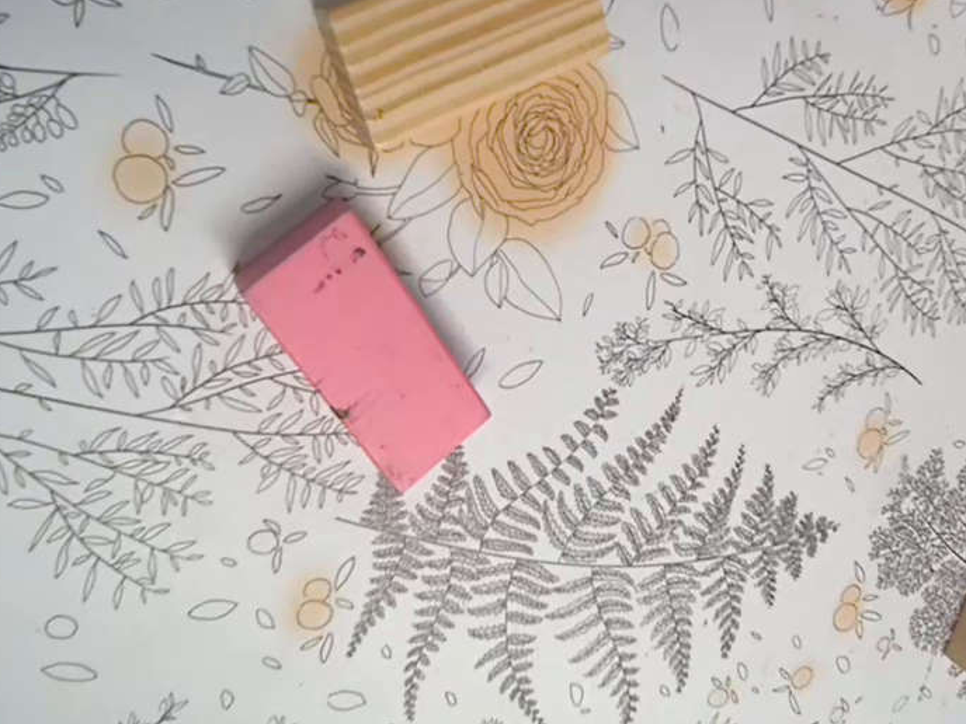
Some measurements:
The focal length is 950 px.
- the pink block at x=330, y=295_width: 0.03 m
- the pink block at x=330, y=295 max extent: 0.06 m
